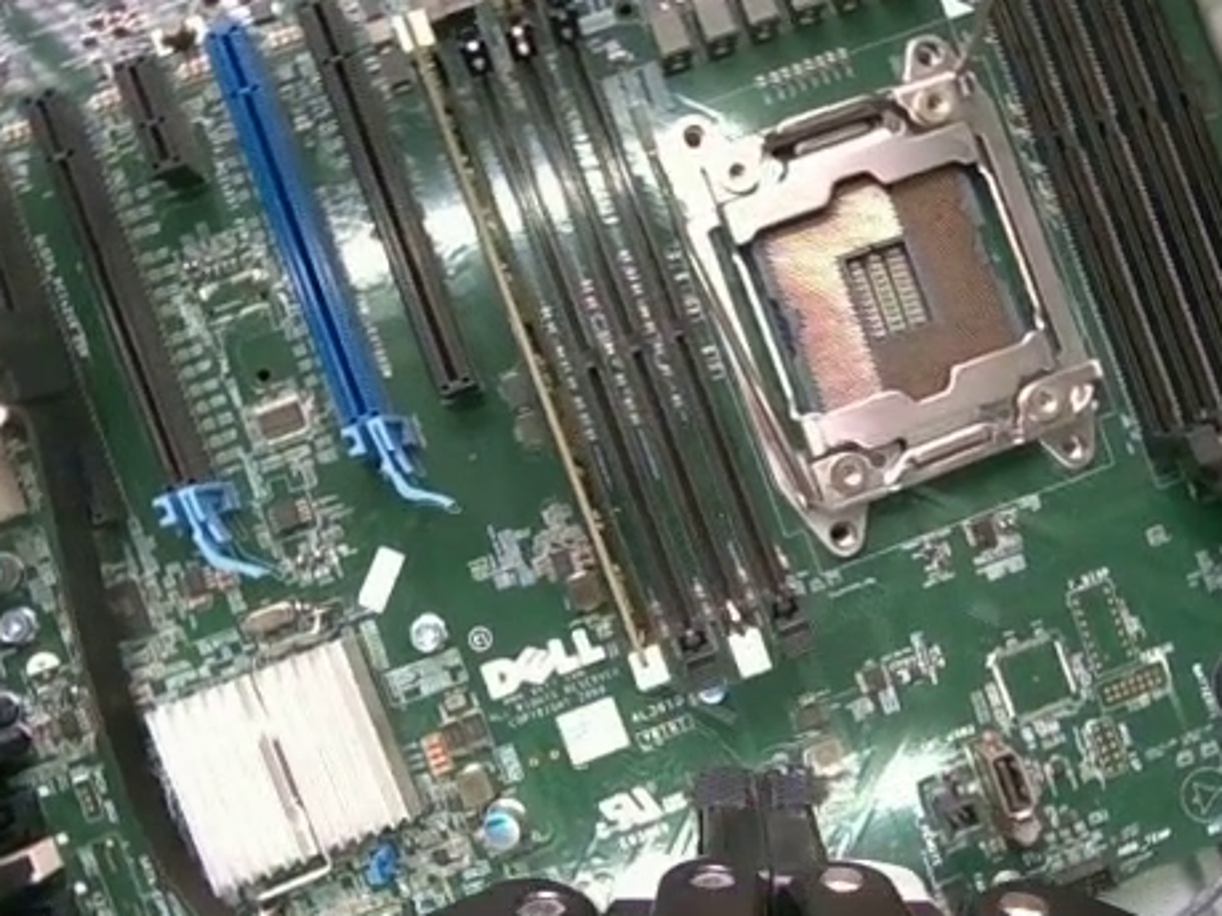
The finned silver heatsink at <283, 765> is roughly 5 centimeters across.
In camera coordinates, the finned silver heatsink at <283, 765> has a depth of 22 centimeters.
